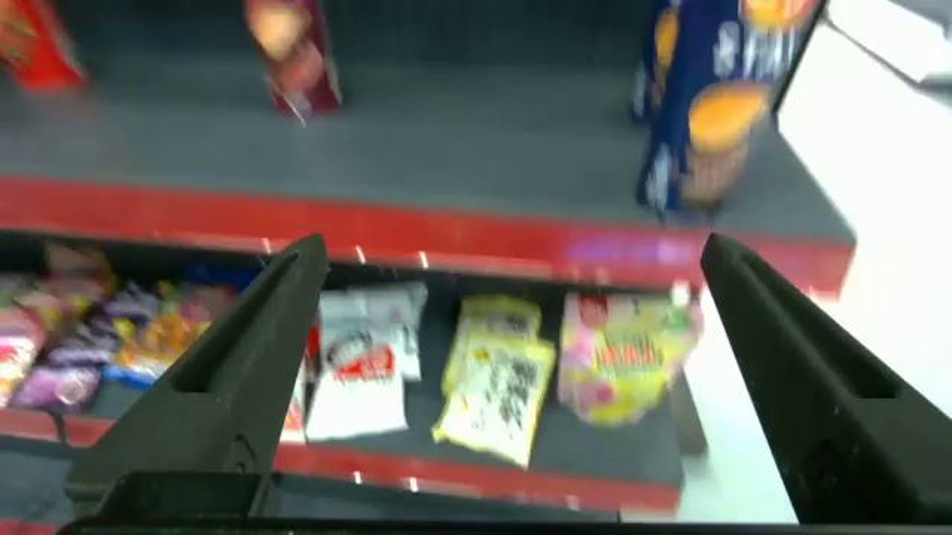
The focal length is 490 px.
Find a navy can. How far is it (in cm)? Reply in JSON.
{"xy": [738, 36], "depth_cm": 25.4}
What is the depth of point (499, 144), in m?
0.420
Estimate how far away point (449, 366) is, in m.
0.738
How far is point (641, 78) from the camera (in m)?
0.420
